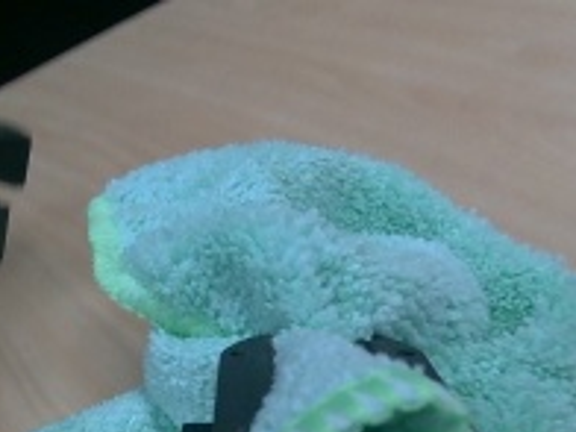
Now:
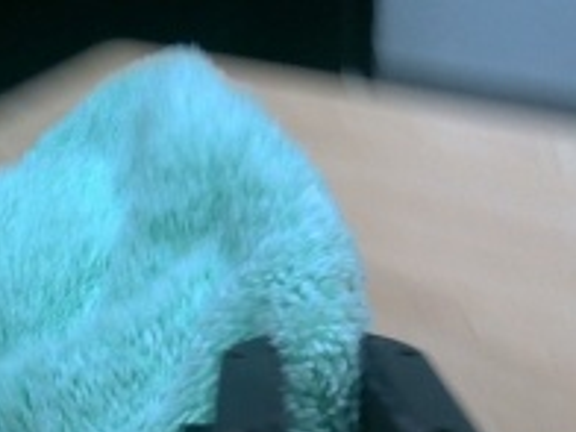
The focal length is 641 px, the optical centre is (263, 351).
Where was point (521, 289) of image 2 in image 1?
out of view
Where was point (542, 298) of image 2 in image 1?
out of view
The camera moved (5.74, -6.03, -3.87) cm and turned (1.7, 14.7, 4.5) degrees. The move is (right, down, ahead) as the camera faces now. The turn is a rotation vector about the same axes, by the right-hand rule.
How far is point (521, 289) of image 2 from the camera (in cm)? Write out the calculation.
Match in image 1: out of view, so can't triangulate
Estimated depth: about 30.0 cm
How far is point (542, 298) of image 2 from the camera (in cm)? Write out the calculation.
Match in image 1: out of view, so can't triangulate
Estimated depth: about 29.5 cm
